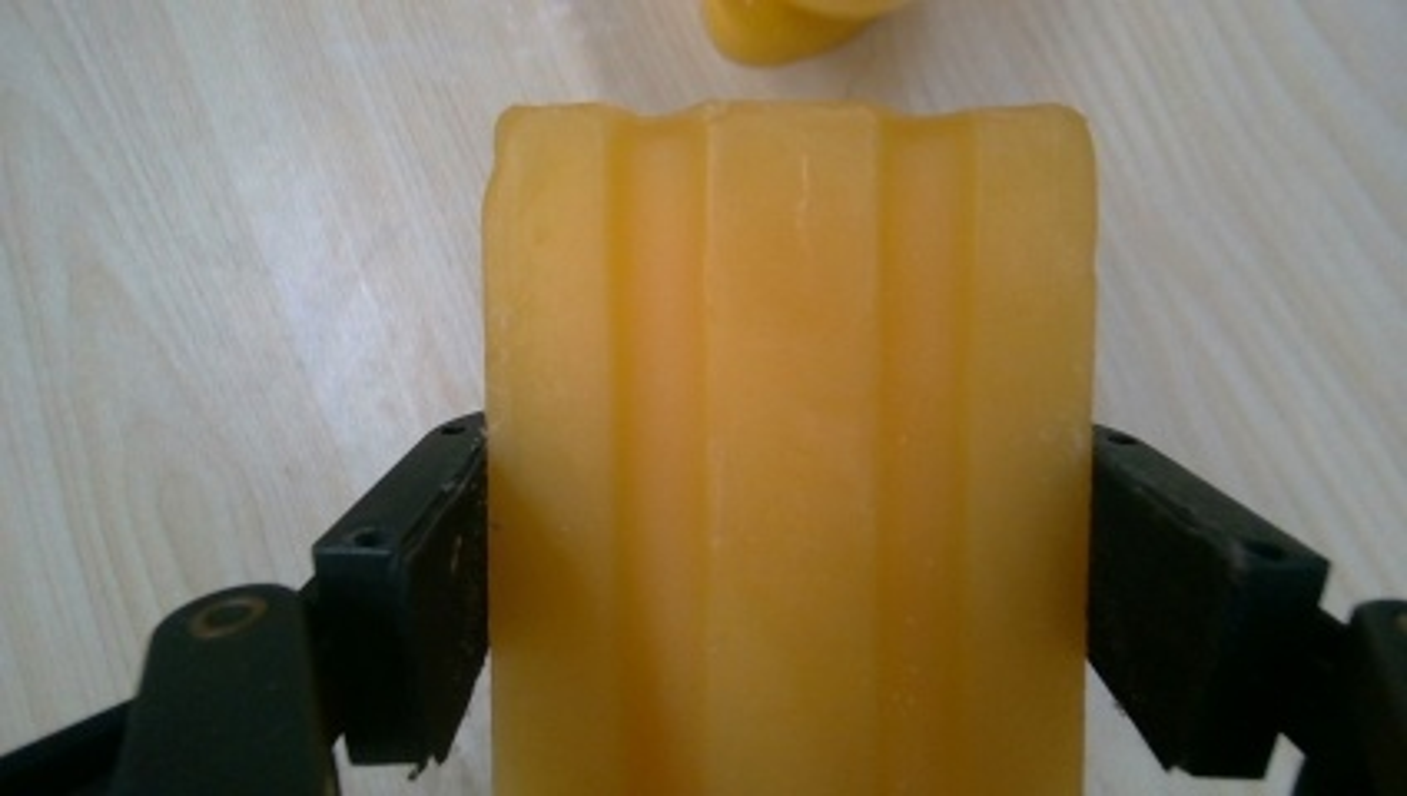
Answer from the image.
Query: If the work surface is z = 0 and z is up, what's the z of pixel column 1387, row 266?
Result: roughly 0.000 metres
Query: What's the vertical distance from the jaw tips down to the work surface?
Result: roughly 0.047 metres
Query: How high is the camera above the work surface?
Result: roughly 0.159 metres
